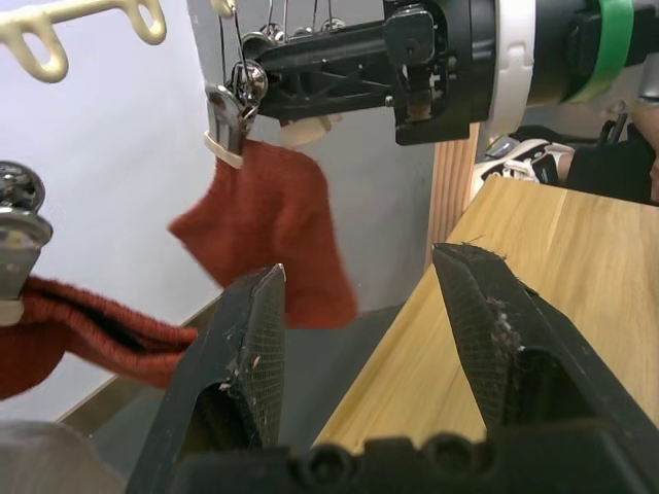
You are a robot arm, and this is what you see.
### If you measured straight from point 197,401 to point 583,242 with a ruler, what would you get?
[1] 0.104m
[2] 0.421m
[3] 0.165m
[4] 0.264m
[2]

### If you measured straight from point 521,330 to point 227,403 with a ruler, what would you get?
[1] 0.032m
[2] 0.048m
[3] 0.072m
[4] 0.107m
[2]

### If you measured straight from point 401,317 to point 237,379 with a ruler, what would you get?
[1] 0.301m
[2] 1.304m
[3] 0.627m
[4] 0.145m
[1]

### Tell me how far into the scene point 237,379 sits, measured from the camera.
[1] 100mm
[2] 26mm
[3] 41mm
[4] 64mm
[4]

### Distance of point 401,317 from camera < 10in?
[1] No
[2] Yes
[1]

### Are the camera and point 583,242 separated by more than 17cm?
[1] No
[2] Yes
[2]

